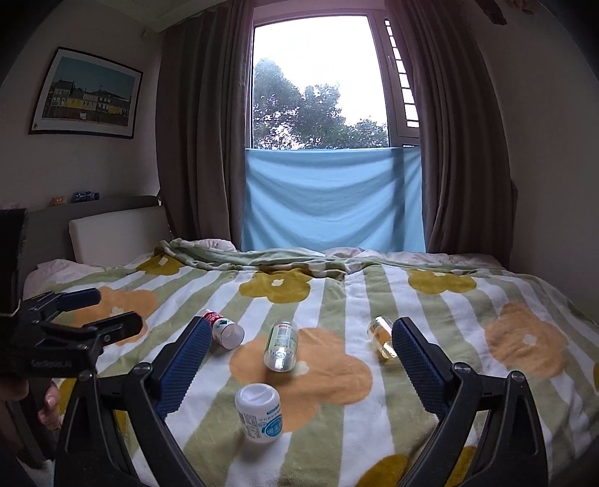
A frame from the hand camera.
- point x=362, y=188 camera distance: 49 inches
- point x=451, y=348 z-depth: 15 inches
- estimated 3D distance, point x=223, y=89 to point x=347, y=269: 47 inches
